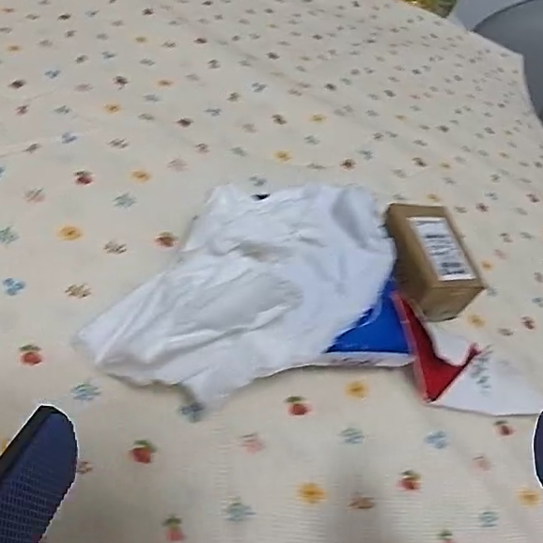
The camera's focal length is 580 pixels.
Question: If the robot picked up the small brown box at column 441, row 280, which horizontal direction would it need to carry it to reach the white tissue at column 268, row 280?
A. left B. right
Answer: A

Question: In terms of width, is the white tissue at column 268, row 280 larger than 4.1 cm?
A. No B. Yes
Answer: B

